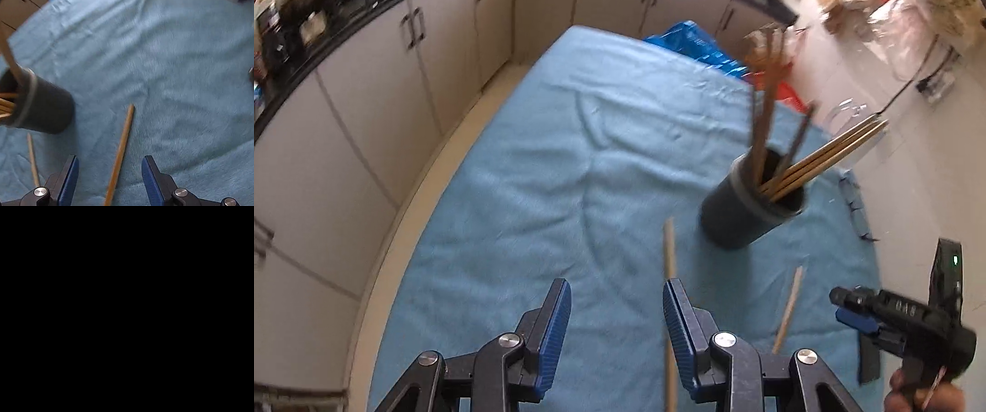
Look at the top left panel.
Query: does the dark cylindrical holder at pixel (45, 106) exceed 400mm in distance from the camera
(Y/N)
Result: N.
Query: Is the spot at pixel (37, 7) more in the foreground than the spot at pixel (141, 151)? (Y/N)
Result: N.
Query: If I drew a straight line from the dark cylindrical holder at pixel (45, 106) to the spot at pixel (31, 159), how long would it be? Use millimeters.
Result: Around 125mm.
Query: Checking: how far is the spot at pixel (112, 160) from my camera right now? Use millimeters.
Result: Around 196mm.
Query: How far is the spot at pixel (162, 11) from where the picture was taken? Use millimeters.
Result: Around 231mm.
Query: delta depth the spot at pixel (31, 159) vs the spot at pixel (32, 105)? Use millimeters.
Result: Around 75mm.
